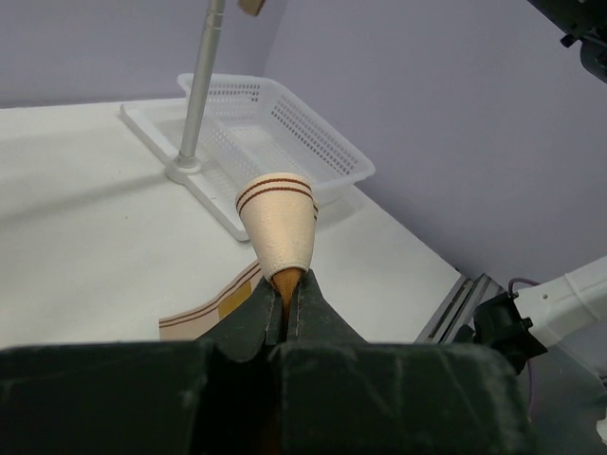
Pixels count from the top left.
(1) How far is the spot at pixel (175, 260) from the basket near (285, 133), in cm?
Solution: About 44.8 cm
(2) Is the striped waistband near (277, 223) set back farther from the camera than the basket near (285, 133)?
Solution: No
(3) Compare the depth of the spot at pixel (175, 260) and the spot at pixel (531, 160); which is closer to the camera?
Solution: The spot at pixel (175, 260)
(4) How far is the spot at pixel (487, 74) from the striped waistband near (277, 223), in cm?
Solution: About 71.4 cm
